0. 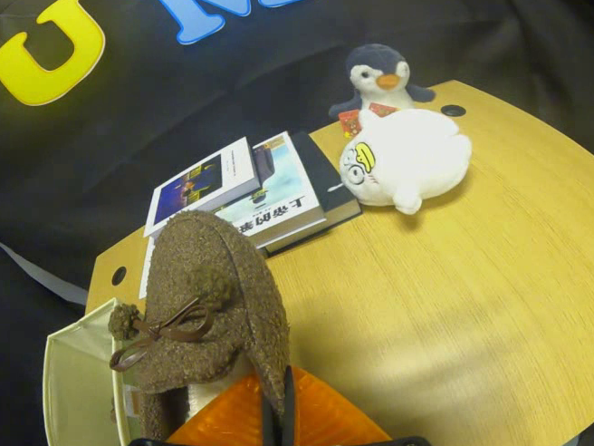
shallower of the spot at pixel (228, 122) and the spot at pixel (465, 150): The spot at pixel (465, 150)
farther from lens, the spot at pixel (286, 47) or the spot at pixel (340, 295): The spot at pixel (286, 47)
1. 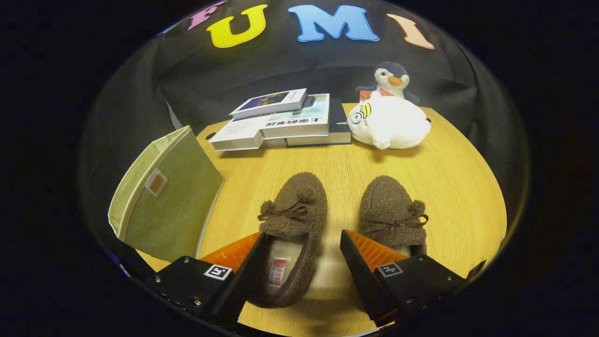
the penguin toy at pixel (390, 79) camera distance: 28.0 centimeters
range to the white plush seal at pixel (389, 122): 26.3 centimeters
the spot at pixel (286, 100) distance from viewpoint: 39.7 centimeters
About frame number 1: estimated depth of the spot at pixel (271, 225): 14.9 centimeters
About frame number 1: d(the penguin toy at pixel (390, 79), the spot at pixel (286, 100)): 30.6 centimeters
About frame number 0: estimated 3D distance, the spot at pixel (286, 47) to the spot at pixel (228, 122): 25.4 centimeters
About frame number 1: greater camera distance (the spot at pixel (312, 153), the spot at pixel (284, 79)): The spot at pixel (284, 79)
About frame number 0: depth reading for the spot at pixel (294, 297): 39.6 centimeters
